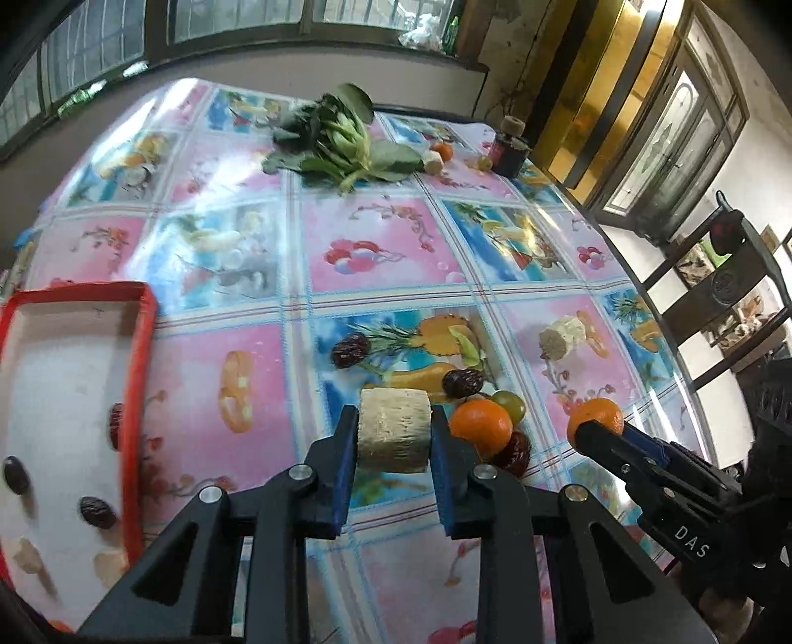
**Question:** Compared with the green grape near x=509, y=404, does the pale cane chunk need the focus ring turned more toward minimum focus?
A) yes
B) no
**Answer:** A

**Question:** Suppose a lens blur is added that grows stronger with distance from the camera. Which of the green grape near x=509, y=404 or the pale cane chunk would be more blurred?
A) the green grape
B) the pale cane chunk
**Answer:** A

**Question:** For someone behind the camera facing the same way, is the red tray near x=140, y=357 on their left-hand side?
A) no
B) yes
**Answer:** B

